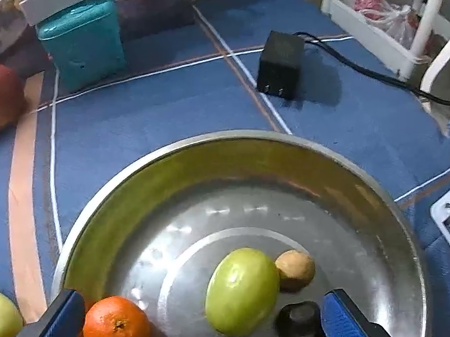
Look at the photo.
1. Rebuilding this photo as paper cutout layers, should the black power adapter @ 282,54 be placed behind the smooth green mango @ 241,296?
yes
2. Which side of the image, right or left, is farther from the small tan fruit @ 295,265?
left
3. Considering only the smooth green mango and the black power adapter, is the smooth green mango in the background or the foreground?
the foreground
